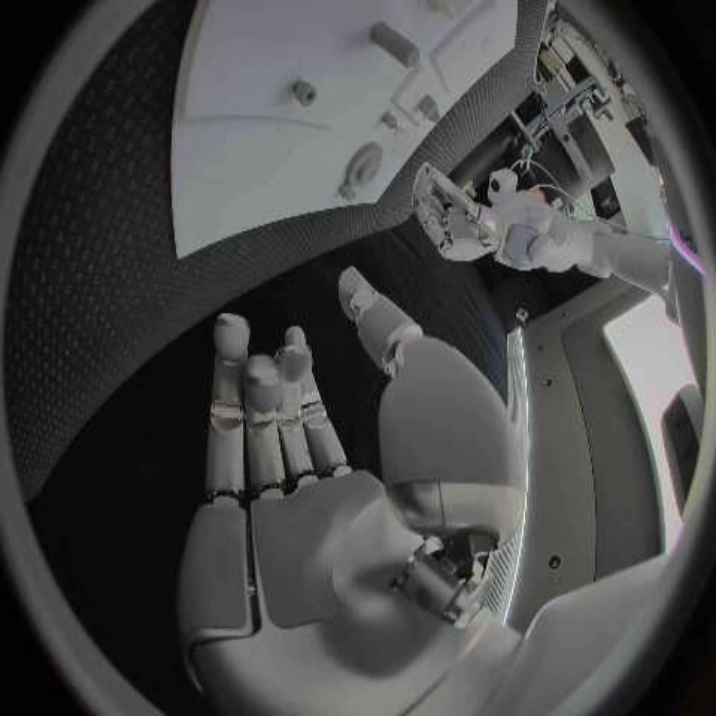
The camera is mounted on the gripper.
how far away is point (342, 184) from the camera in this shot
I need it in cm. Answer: Point (342, 184) sits about 25.6 centimeters away.
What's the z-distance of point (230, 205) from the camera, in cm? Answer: It's about 14.7 centimeters away.
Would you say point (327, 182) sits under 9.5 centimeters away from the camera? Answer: no
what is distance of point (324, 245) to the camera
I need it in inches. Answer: It's 16.5 inches away.
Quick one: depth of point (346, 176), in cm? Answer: It's 24.5 centimeters away.
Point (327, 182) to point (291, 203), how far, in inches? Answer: The distance is about 2.2 inches.
